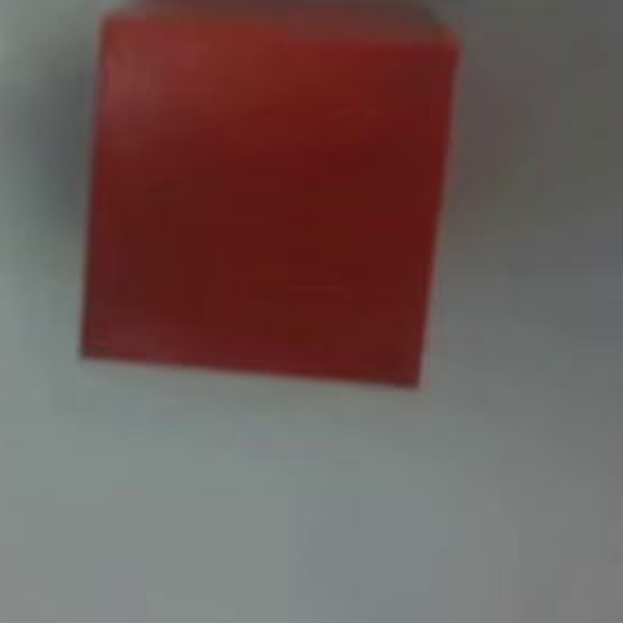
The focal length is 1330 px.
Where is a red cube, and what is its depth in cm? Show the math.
Location: (260, 200)
Endpoints: (92, 151), (443, 184)
Span in the image = √((443 − 92)² + (184 − 151)²) = 353 px
True span ≈ 4.0 cm
Depth = focal length × true span / span in the image = 1330 × 4.0 / 353 = 15.1 cm
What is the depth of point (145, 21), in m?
0.15
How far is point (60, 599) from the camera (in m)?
0.20
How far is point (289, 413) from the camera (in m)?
0.19
